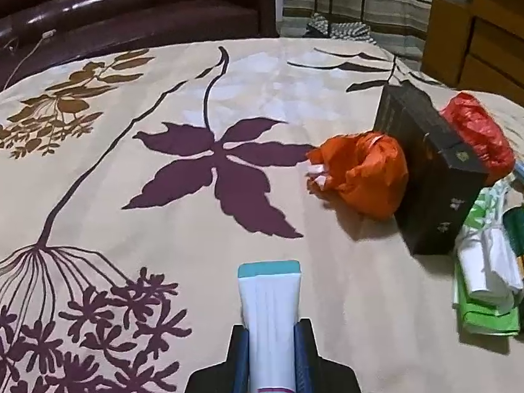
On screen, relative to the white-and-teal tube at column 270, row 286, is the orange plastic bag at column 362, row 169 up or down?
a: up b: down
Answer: a: up
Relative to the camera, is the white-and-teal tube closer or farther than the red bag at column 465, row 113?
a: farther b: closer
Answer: b: closer
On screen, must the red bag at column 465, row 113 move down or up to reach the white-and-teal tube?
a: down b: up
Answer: a: down
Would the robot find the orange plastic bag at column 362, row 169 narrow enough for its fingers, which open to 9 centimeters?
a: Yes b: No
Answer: a: Yes
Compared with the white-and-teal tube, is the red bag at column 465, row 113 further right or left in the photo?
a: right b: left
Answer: a: right
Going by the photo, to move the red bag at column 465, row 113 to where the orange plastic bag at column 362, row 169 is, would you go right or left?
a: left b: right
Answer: a: left
